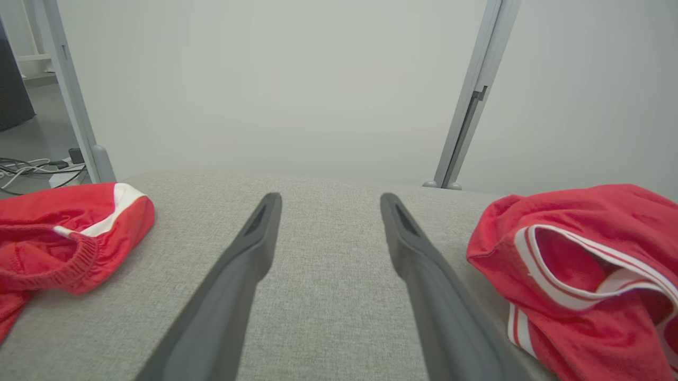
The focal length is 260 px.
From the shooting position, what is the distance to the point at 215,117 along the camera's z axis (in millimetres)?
671

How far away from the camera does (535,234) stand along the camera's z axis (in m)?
0.17

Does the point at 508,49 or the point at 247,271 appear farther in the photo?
the point at 508,49

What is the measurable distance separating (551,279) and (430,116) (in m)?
0.55

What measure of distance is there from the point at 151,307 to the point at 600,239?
328mm

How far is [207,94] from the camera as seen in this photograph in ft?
2.11

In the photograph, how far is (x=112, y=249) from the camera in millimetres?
214

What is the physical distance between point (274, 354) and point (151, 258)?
0.502 ft

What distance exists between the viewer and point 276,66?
606mm

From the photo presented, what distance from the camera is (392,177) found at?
726 mm

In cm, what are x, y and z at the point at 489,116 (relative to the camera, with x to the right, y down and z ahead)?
(37.6, -17.0, 63.7)

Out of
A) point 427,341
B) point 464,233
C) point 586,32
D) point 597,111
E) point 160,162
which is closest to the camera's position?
point 427,341

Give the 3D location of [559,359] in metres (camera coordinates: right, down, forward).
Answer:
(0.146, 0.116, 0.163)

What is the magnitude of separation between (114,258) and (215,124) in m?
0.53

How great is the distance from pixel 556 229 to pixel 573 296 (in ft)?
0.14

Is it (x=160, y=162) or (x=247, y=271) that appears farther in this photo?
(x=160, y=162)

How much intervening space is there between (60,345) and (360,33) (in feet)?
2.12

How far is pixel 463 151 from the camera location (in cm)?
68.5

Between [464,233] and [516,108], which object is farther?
[516,108]

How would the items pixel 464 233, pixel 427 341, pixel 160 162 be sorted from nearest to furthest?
pixel 427 341 < pixel 464 233 < pixel 160 162

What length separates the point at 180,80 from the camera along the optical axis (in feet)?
2.06

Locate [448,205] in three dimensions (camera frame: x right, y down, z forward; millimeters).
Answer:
(159, 29, 372)

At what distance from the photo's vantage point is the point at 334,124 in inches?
26.17
